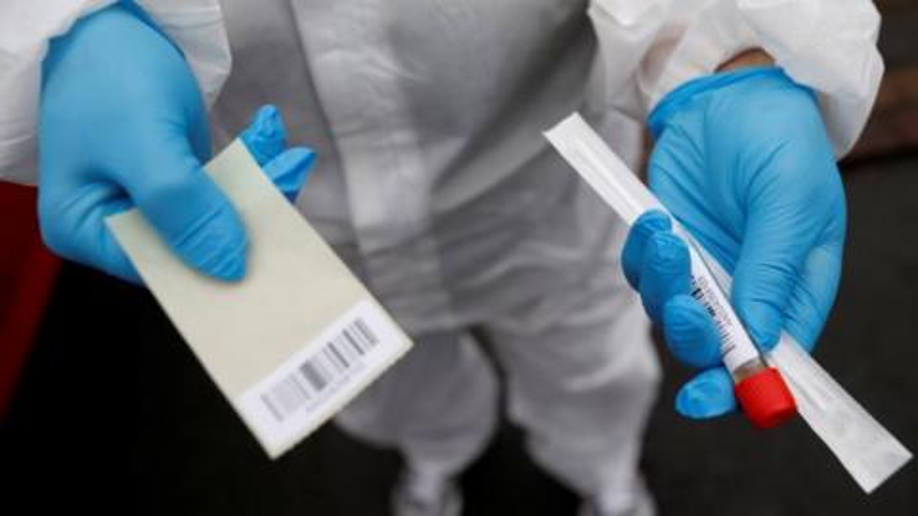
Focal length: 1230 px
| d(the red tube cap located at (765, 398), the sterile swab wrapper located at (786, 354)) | 3.8 cm |
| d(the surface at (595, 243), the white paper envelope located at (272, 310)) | 28.6 cm |
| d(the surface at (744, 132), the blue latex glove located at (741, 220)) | 3.8 cm |
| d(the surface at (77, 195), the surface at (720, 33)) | 28.9 cm |
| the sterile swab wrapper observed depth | 50.1 cm |
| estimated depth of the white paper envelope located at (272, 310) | 46.9 cm |
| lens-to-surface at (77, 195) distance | 49.8 cm |
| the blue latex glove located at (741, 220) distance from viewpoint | 53.3 cm |
